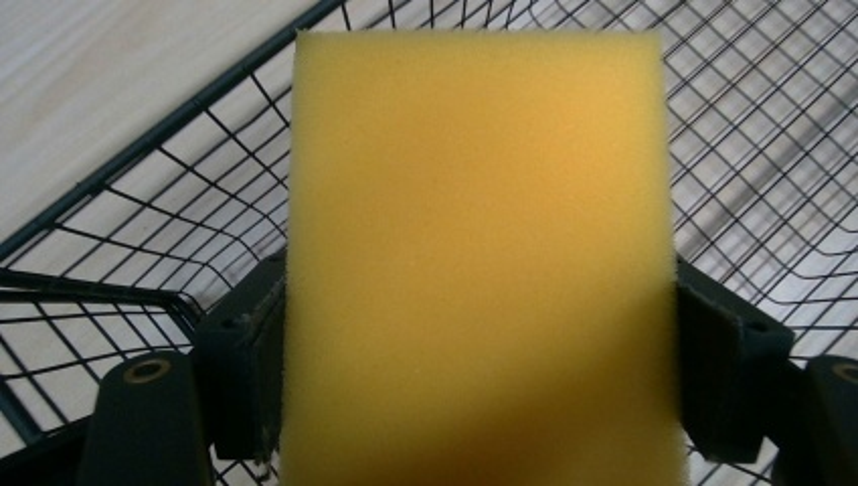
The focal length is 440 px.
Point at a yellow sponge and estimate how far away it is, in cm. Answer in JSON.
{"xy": [476, 264], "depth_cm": 7.4}
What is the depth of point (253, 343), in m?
0.066
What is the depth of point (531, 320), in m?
0.073
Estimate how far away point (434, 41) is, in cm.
7.5
